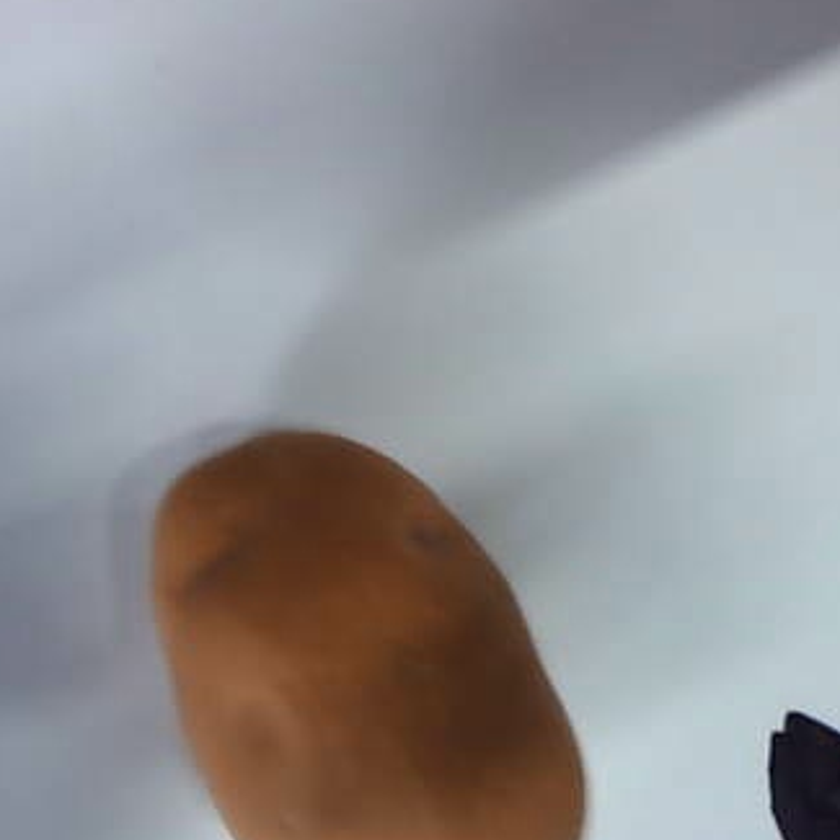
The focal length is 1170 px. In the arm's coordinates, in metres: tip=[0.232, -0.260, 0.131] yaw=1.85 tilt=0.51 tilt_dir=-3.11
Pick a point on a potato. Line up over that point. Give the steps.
Potato: at (365, 691)
Going straight down, the gripper lands at: (350, 743)
Offset right in the image: about 0.002 m
Offset up in the image: about 0.007 m
Image right, in the arm's axes = (cos(yaw), sin(yaw)) = (cos(1.85), sin(1.85)) = (-0.276, 0.961)
Image up, in the arm's axes = (-sin(yaw), cos(yaw)) = (-0.961, -0.276)
Move = offset right * image right + offset up * image up = 0.002 * (-0.276, 0.961) + 0.007 * (-0.961, -0.276) = (-0.007, 0.000) m
New position = tip + move = (0.232, -0.260) + (-0.007, 0.000) = (0.225, -0.260) m
Length of the move = sqrt((-0.007)^2 + 0.000^2) = 0.007 m
Lined up before moving (within 0.02 m)? 0.007 < 0.02, so yes
